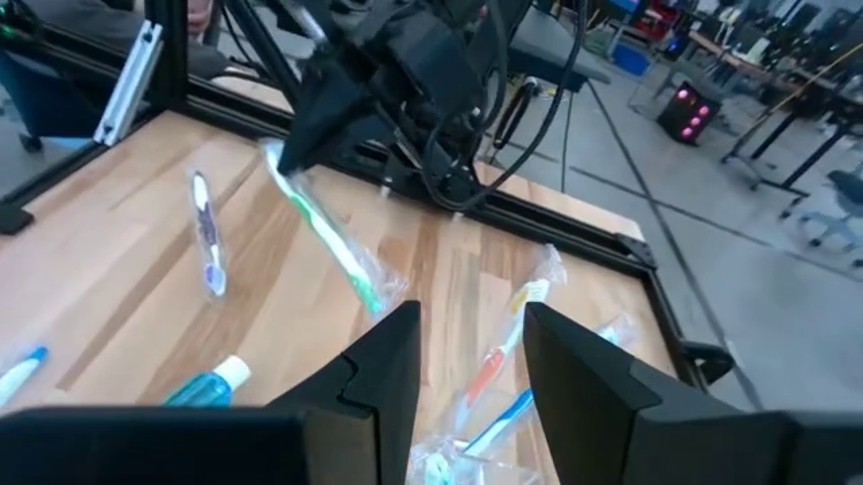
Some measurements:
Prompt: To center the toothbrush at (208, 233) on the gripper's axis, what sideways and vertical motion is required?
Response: The gripper should go 23.7cm left and 8.9cm down.

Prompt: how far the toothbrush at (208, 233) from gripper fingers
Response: About 40.8cm straight-line.

